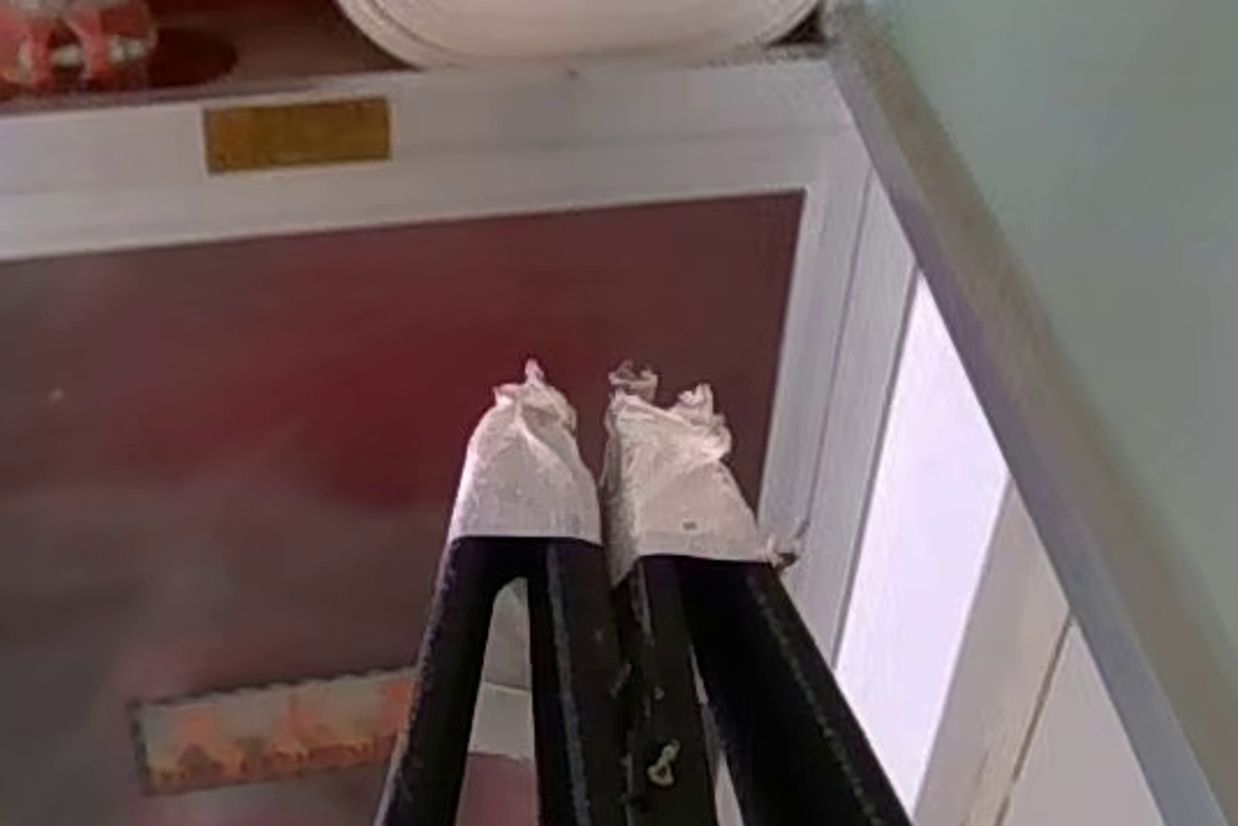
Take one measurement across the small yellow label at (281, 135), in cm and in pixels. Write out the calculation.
Actual size ~ 9.3 cm
Edges: (205, 141), (390, 128)
Apparent size = sqrt((390 - 205)**2 + (141 - 128)**2) = 185 px
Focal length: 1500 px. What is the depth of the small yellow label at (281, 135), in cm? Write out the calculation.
Distance from the camera = focal length * actual size / apparent size = 1500 * 9.3 / 185 = 75.4 cm
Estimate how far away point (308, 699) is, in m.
0.991
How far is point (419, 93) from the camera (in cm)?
75.0
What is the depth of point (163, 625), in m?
0.927
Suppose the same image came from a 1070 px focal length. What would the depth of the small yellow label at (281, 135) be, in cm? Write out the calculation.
Distance from the camera = focal length * actual size / apparent size = 1070 * 9.3 / 185 = 53.8 cm
